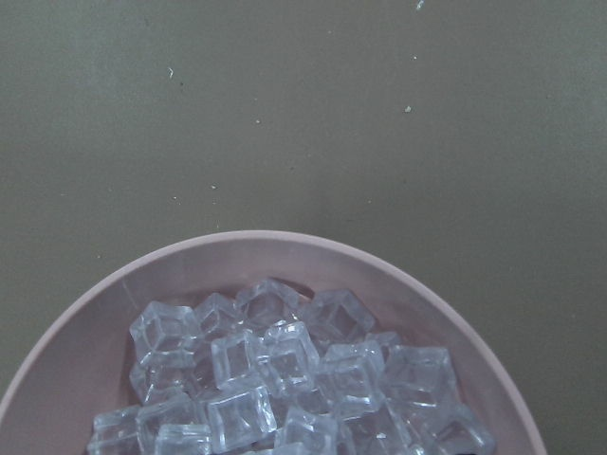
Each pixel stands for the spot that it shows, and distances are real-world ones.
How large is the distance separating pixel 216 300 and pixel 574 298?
0.19 m

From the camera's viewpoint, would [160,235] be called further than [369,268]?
Yes

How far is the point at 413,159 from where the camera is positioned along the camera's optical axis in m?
0.26

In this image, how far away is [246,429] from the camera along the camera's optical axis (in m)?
0.18

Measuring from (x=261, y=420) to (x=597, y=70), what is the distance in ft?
0.88

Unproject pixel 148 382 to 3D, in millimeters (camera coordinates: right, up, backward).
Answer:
(-71, -70, -203)

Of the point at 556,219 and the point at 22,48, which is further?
the point at 22,48

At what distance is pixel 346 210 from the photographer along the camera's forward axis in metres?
0.26

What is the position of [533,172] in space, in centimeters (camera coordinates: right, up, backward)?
(13.1, 3.3, -25.2)

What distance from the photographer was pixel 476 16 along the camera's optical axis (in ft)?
0.90

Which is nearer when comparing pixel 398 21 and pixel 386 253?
pixel 386 253

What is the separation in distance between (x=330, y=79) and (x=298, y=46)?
31 mm

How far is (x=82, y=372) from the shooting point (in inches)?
7.40

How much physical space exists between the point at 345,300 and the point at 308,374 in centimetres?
3.7

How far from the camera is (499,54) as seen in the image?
0.27 m

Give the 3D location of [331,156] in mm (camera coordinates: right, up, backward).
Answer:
(17, 44, -267)

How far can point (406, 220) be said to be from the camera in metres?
0.26

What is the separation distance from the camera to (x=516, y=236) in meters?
0.25

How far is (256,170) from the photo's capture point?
27.1 cm

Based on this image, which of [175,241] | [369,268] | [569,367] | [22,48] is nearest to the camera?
[369,268]

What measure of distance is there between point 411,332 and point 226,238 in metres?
0.09

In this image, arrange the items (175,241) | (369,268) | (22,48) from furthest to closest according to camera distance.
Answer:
(22,48)
(175,241)
(369,268)
